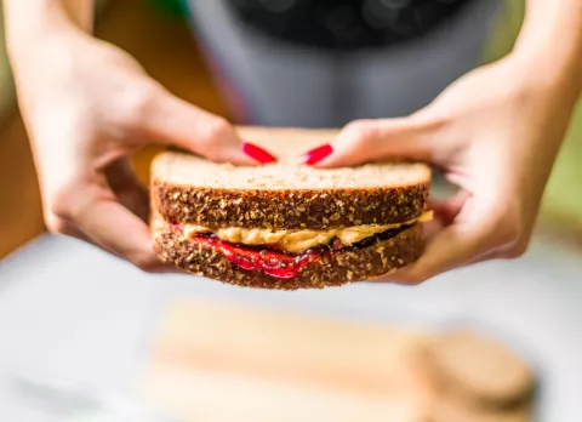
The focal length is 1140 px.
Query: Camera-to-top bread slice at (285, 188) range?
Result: 18.1 inches
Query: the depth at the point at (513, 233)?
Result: 19.7 inches
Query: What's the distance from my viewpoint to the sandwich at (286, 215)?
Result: 18.0 inches
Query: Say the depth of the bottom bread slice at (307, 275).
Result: 18.2 inches
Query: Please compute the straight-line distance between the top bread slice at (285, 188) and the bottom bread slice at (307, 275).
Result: 1.4 inches
